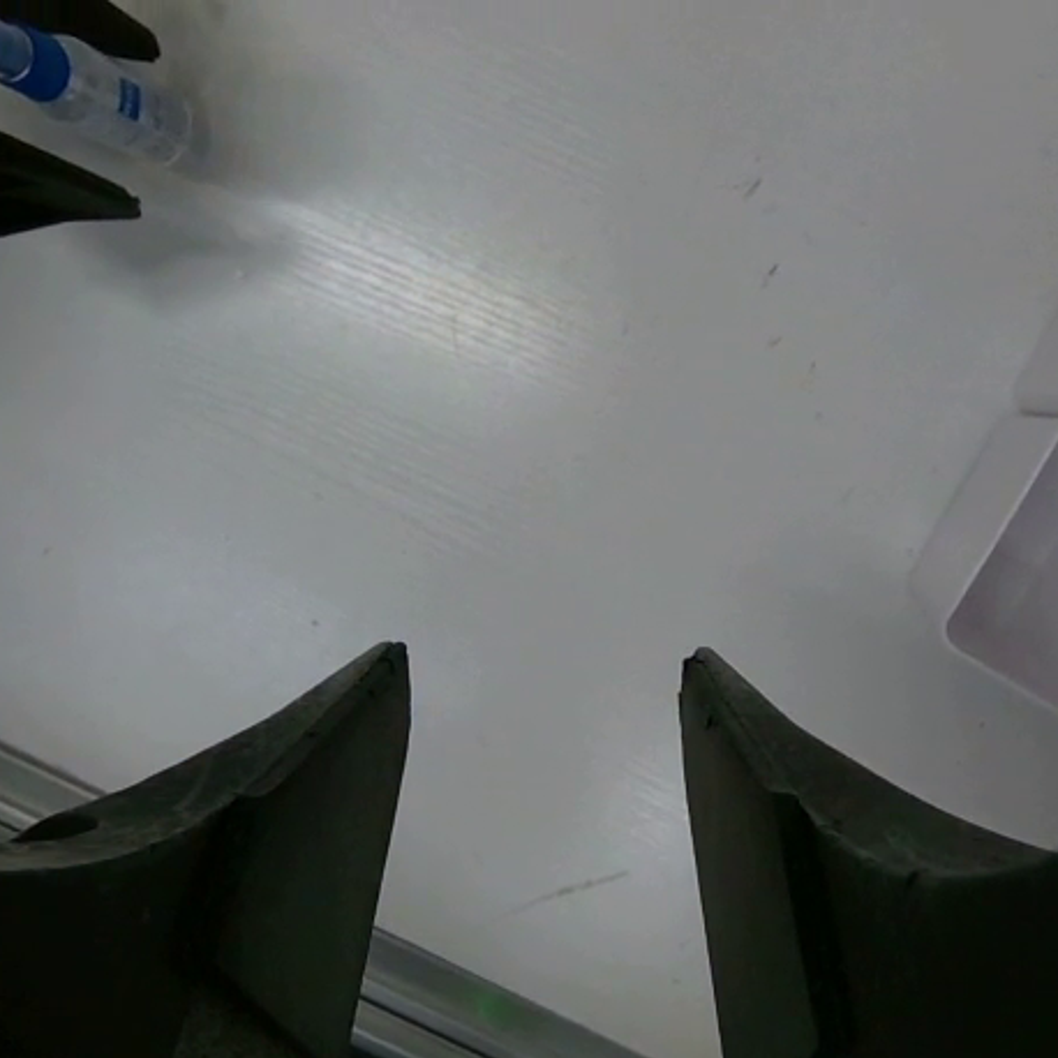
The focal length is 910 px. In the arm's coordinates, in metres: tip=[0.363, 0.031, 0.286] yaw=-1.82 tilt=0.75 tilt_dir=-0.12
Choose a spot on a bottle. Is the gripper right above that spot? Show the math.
Bottle: pixel (82, 86)
Spot straight below the gripper: (643, 515)
Error right in the image ≈ -0.204 m
Error up in the image ≈ 0.165 m
Image right, in the arm's axes = (cos(yaw), sin(yaw)) = (cos(-1.82), sin(-1.82)) = (-0.247, -0.969)
Image up, in the arm's axes = (-sin(yaw), cos(yaw)) = (0.969, -0.247)
Move = error right × image right + error up × image up = -0.204 × (-0.247, -0.969) + 0.165 × (0.969, -0.247) = (0.210, 0.157) m
Target = tip + move = (0.363, 0.031) + (0.210, 0.157) = (0.573, 0.188) m
Length of the move = √(0.210² + 0.157²) = 0.262 m
Lined up (within 0.02 m)? 0.262 ≥ 0.02, so no
